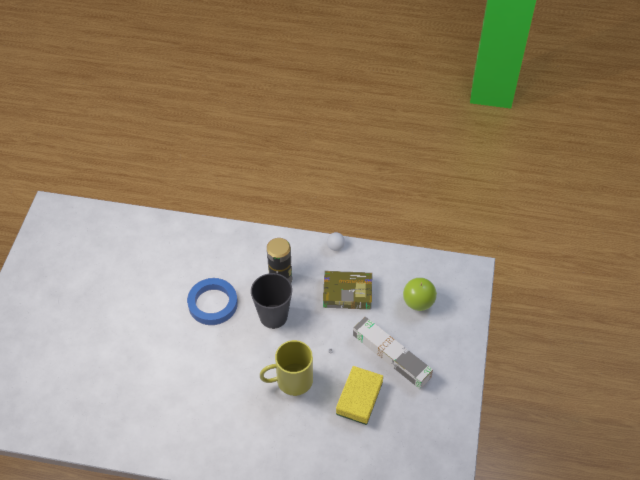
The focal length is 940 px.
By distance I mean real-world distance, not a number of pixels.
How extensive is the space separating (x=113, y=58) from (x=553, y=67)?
1.686 m

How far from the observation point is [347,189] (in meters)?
3.233

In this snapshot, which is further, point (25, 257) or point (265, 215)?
point (265, 215)

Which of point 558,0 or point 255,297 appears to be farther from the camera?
point 558,0

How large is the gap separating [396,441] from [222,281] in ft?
1.744

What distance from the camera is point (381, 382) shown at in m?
1.965

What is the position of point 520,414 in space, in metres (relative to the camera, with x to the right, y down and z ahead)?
(0.585, 0.509, 2.738)

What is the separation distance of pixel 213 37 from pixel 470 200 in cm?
123.7

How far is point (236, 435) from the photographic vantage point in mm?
1926

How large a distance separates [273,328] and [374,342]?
9.02 inches

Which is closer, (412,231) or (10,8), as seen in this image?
(412,231)

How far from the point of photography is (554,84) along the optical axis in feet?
11.568

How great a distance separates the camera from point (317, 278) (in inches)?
84.67

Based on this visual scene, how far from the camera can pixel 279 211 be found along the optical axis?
10.426 ft

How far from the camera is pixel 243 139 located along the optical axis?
11.053 feet

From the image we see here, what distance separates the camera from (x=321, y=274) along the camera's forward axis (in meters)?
2.157

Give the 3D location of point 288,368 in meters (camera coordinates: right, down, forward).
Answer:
(-0.067, 0.275, 2.011)
